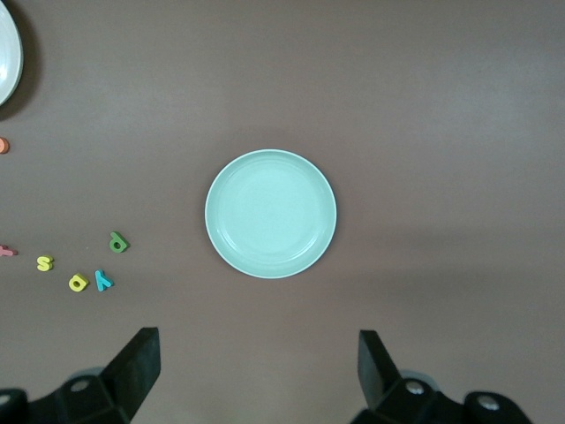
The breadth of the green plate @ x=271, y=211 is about 19.7 centimetres.
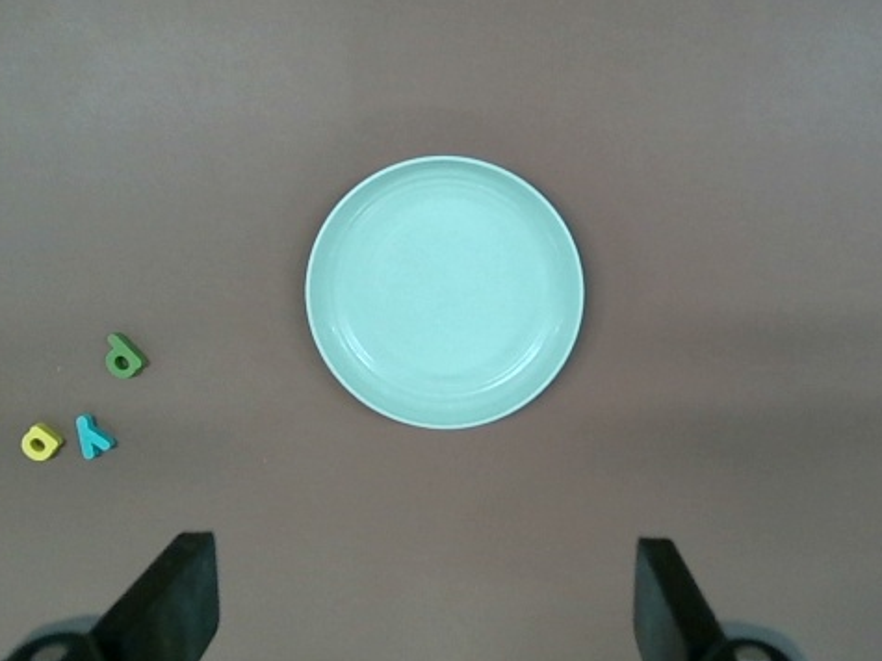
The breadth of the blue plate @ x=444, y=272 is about 19.7 centimetres.
